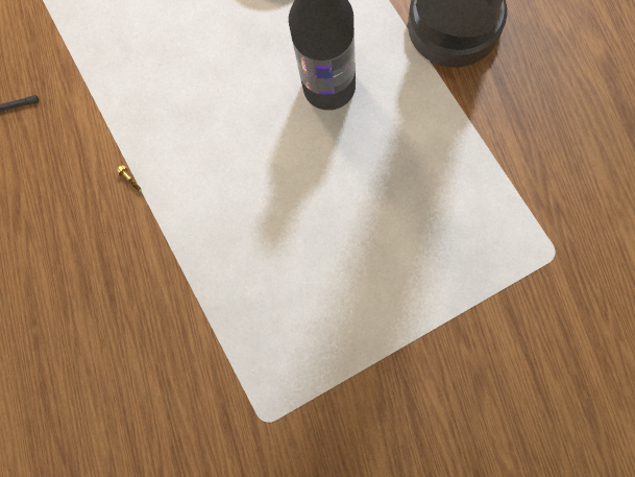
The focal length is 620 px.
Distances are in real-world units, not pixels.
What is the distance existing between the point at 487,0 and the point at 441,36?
95mm

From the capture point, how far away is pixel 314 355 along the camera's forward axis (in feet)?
2.112

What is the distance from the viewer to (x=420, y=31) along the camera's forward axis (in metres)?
0.672

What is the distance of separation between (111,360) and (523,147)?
1.631 ft

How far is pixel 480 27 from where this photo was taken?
0.619 m

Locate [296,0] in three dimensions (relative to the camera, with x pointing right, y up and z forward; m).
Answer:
(-0.018, 0.206, 0.541)

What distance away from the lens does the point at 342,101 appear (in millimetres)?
686

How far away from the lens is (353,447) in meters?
0.623

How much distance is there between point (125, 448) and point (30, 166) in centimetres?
33.4

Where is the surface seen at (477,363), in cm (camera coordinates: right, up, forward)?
(16.2, -12.7, 63.1)

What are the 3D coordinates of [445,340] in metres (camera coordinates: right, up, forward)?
(0.131, -0.105, 0.638)

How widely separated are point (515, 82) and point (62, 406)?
60.0 cm

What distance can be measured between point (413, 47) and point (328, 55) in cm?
16.7

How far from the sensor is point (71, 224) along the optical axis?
2.277ft

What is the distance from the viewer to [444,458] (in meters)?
0.615

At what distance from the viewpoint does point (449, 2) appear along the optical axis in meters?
0.596

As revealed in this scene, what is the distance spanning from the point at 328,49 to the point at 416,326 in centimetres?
28.7

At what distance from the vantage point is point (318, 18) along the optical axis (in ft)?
1.759
